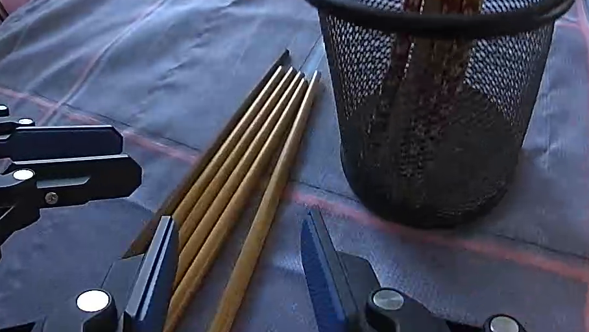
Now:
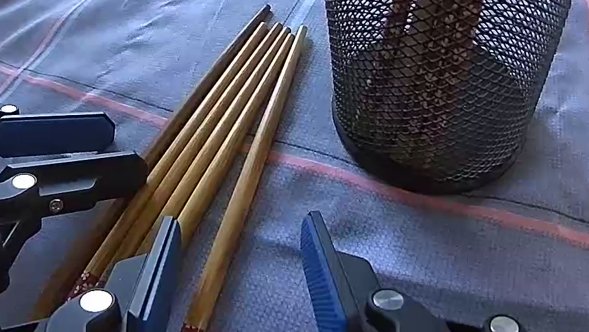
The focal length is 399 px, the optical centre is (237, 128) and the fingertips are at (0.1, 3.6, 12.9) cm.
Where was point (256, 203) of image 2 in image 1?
[271, 235]
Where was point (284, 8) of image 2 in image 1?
[301, 52]
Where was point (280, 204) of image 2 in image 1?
[292, 236]
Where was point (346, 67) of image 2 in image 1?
[349, 119]
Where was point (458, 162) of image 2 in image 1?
[448, 200]
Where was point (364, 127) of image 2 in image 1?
[366, 168]
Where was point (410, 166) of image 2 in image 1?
[405, 204]
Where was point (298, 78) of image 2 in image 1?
[311, 121]
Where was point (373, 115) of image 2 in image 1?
[373, 159]
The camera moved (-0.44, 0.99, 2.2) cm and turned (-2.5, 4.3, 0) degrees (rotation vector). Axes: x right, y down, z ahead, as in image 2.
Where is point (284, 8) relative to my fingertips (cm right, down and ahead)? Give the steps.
In image 1: (301, 52)
Lens distortion: too large to triangulate
Depth ~ 20.4 cm
Right of the camera ~ 2.5 cm
Down from the camera ~ -6.4 cm
Offset = (right, down, depth) - fingertips = (2.5, -6.4, 20.4) - (0.1, 3.6, 12.9) = (2.4, -10.0, 7.5) cm
Between the fingers? no
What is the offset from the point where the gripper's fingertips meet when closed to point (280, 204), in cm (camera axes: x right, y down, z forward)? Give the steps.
In image 1: (292, 236)
Lens distortion: too large to triangulate
Depth ~ 13.4 cm
Right of the camera = (x - centre x) * depth / focal length = (280 - 237) * 13.4 / 399 = 1.4 cm
Down from the camera = (y - centre y) * depth / focal length = (204 - 128) * 13.4 / 399 = 2.6 cm
Offset = (right, down, depth) - fingertips = (1.4, 2.6, 13.4) - (0.1, 3.6, 12.9) = (1.3, -1.0, 0.5) cm
Between the fingers? maybe
